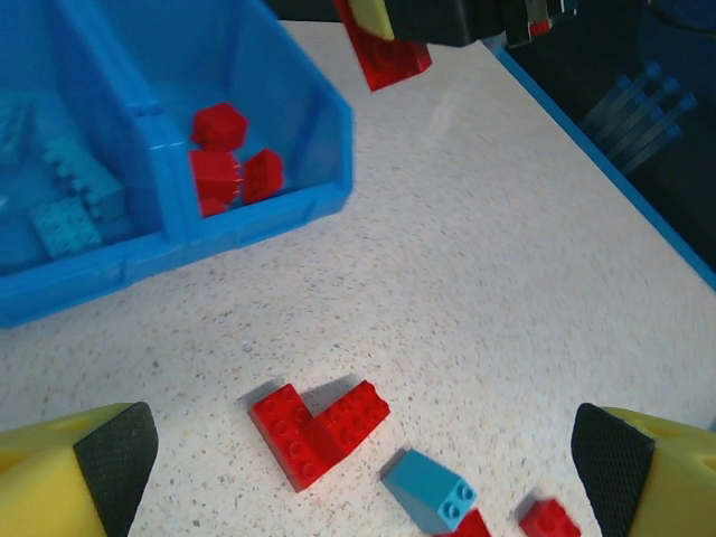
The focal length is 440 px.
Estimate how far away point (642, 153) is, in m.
0.710
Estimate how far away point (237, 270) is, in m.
0.364
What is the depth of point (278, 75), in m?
0.395
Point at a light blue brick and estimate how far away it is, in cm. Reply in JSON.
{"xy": [433, 495], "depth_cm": 28.7}
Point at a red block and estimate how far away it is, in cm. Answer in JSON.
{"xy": [219, 125], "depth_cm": 39.7}
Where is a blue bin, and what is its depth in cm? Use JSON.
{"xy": [118, 73], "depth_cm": 28.2}
